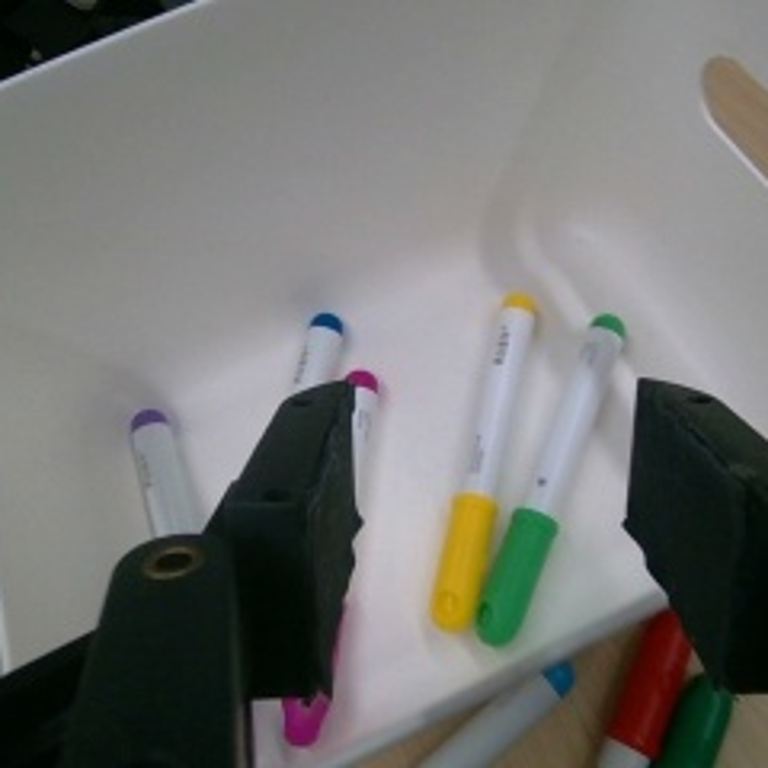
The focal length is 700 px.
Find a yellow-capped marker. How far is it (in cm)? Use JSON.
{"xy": [465, 555], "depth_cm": 24.6}
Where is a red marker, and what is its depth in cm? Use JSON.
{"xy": [654, 686], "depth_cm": 22.3}
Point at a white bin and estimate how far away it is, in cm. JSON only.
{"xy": [59, 264], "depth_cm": 22.5}
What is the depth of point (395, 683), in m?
0.24
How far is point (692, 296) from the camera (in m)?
0.27
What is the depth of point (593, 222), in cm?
29.4
